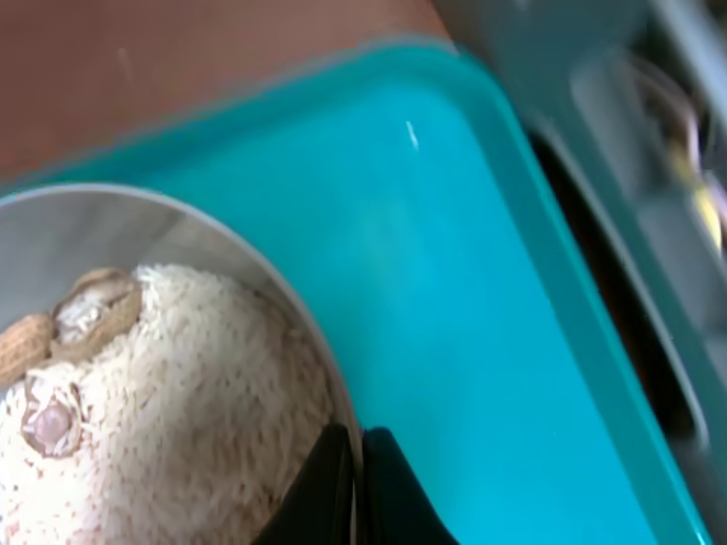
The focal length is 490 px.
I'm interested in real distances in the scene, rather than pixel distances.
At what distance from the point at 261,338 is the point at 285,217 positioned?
118mm

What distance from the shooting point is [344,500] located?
0.070m

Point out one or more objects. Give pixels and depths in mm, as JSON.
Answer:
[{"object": "shell", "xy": [11, 353], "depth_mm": 116}]

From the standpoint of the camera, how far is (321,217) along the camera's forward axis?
0.731ft

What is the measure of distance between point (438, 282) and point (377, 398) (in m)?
0.058

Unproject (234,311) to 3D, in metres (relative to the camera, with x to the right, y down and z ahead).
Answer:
(-0.030, 0.009, 0.113)

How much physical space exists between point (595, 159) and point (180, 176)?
174 mm

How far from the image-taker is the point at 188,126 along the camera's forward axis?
0.216m

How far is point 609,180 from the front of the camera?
0.597ft

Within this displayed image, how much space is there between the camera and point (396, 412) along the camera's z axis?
8.48 inches

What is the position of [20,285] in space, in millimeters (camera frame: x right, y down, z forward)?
(-82, 3, 115)

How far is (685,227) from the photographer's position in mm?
164

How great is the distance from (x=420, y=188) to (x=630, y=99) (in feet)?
0.300

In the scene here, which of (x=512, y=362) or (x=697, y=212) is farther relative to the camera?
(x=512, y=362)

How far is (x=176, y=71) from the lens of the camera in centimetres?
22.9

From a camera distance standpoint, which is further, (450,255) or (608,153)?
(450,255)

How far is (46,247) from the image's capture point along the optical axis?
11.2cm

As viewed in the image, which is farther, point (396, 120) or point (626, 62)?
point (396, 120)
